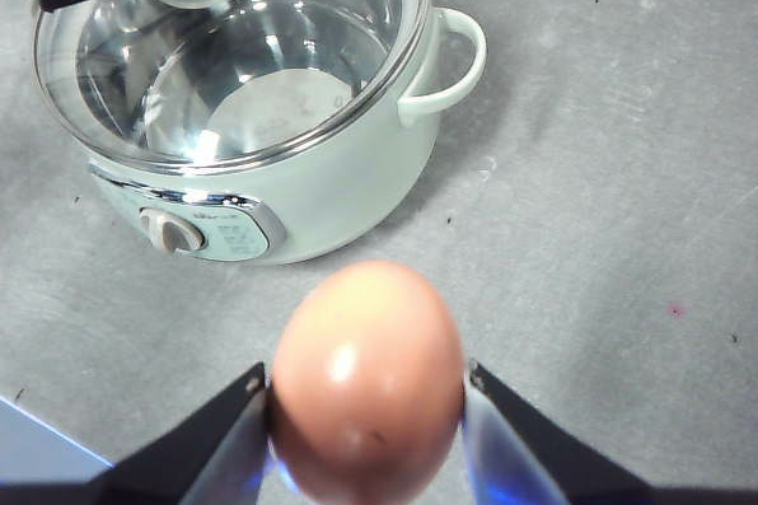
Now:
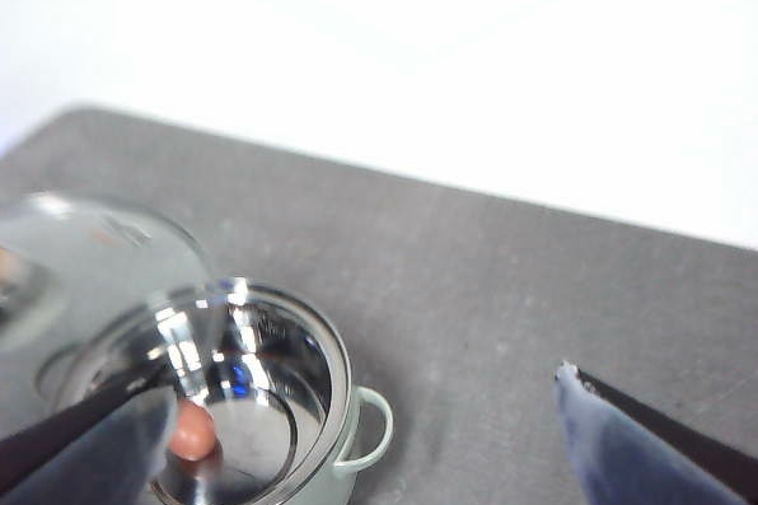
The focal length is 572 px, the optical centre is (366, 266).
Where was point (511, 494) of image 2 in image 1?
[637, 177]
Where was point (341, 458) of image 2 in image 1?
[411, 93]
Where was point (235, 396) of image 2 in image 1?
[285, 57]
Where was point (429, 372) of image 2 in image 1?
[540, 34]
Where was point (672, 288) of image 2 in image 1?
out of view
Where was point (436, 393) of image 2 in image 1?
[548, 60]
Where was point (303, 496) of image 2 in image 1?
[357, 135]
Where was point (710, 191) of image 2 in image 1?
out of view
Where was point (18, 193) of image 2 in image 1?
out of view
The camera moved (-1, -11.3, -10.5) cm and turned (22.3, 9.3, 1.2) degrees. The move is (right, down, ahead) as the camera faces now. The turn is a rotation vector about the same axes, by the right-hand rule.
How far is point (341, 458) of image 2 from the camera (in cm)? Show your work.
In image 1: (411, 93)
Lens distortion: small
With the camera's turn undone = (411, 93) rotated by (-22.3, -9.3, -1.2) degrees = (316, 321)
Parallax in y = 321 - 458 = -137 px
Pixels from centre = 321 - 266 = 55 px
Depth = (focal length × move down - pixels from centre × move ahead) / parallax = (572 × (-11.3) - 55 × (-10.5)) / (-137) = (-6463.6 - (-577.5)) / (-137) = -5886.1 / (-137) = 43.0 cm
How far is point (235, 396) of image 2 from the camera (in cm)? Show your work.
In image 1: (285, 57)
Lens distortion: small
With the camera's turn undone = (285, 57) rotated by (-22.3, -9.3, -1.2) degrees = (192, 288)
Parallax in y = 288 - 396 = -108 px
Pixels from centre = 288 - 266 = 22 px
Depth = (focal length × move down - pixels from centre × move ahead) / parallax = (572 × (-11.3) - 22 × (-10.5)) / (-108) = (-6463.6 - (-231)) / (-108) = -6232.6 / (-108) = 57.7 cm
